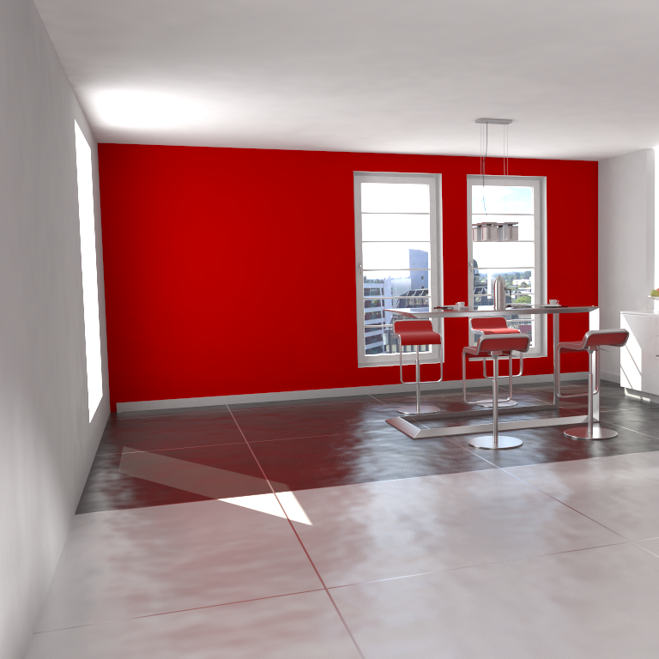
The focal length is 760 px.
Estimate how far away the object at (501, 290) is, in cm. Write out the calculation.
Endpoints: (500, 275), (501, 310)
Actual size ≈ 30.4 cm
Size in the image = sqrt((501 - 500)^2 + (310 - 275)^2) = 35 px
Depth = focal length * actual size / size in the image = 760 * 30.4 / 35 = 660.1 cm
